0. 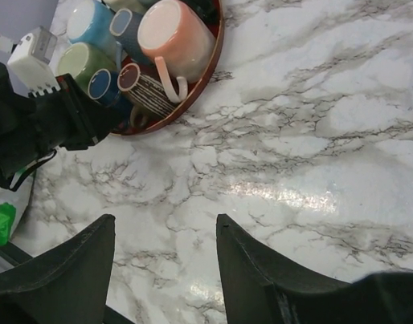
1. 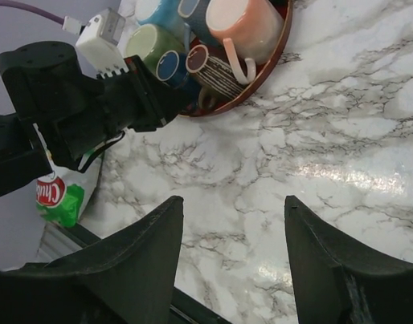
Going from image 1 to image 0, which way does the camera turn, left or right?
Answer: right
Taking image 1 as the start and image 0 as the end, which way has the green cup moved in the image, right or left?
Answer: left
